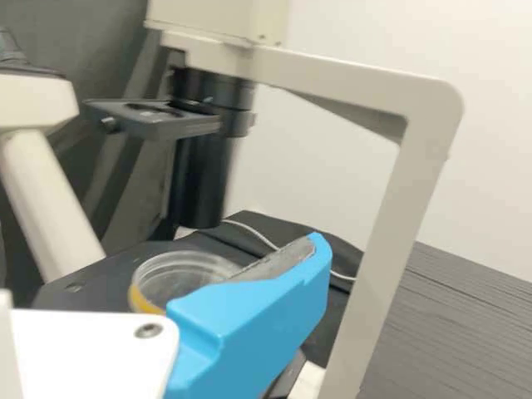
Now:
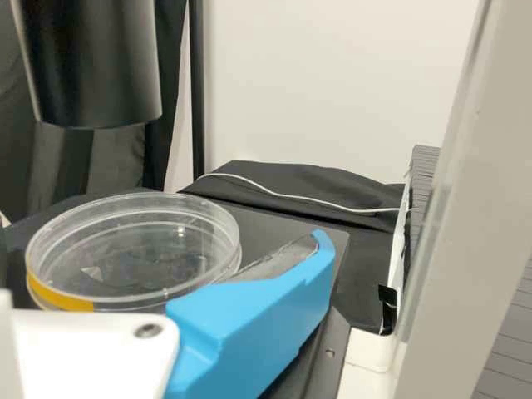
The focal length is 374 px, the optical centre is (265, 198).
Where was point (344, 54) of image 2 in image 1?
[354, 144]
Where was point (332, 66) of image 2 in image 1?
[342, 151]
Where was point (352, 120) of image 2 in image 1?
[351, 197]
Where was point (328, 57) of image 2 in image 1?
[340, 143]
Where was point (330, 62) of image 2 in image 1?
[341, 148]
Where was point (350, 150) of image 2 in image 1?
[346, 222]
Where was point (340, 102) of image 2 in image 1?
[344, 181]
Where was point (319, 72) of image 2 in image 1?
[331, 153]
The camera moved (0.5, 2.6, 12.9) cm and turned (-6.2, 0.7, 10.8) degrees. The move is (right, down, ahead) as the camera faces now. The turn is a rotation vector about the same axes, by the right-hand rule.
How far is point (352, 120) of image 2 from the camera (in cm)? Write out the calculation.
In image 1: (351, 197)
Lens distortion: small
With the camera's turn undone = (351, 197) rotated by (6.2, -0.7, -10.8) degrees = (341, 141)
Shift in y = 141 - 120 = 21 px
Pixels from centre = 141 - 198 = -57 px
Depth = (focal length × move down - pixels from centre × move ahead) / shift = (374 × 2.6 - (-57) × 12.9) / 21 = (972.4 - (-735.3)) / 21 = 1707.7 / 21 = 81.3 cm
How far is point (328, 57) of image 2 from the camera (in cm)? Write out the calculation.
In image 1: (340, 143)
Lens distortion: small
With the camera's turn undone = (340, 143) rotated by (6.2, -0.7, -10.8) degrees = (321, 88)
Shift in y = 88 - 57 = 31 px
Pixels from centre = 88 - 198 = -110 px
Depth = (focal length × move down - pixels from centre × move ahead) / shift = (374 × 2.6 - (-110) × 12.9) / 31 = (972.4 - (-1419)) / 31 = 2391.4 / 31 = 77.1 cm
